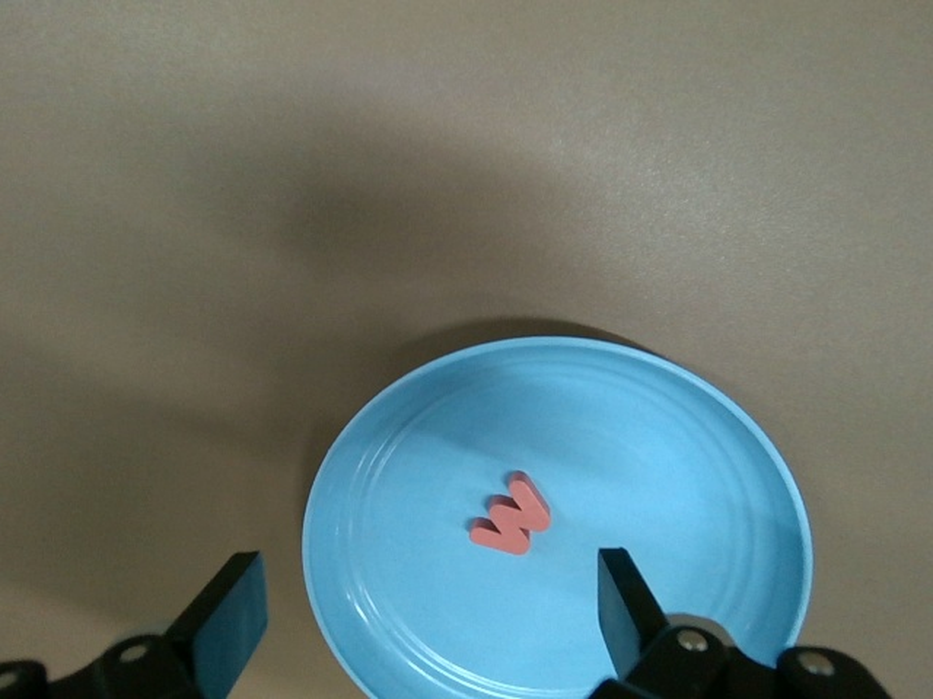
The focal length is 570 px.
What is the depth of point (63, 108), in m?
0.214
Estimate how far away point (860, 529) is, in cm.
22.7
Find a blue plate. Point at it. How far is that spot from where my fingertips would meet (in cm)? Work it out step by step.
Where the fingertips would meet: at (432, 557), depth ~ 16.4 cm
Blue plate: at (685, 437), depth ~ 21.6 cm
Ahead = object depth - fingertip depth = 21.6 - 16.4 = 5.2 cm
Right of the fingertips ~ 9.4 cm
Down from the fingertips ~ -2.7 cm
Distance = sqrt(ahead**2 + right**2 + down**2) = sqrt(5.2**2 + 9.4**2 + (-2.7)**2) = 11.1 cm
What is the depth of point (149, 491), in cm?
25.6
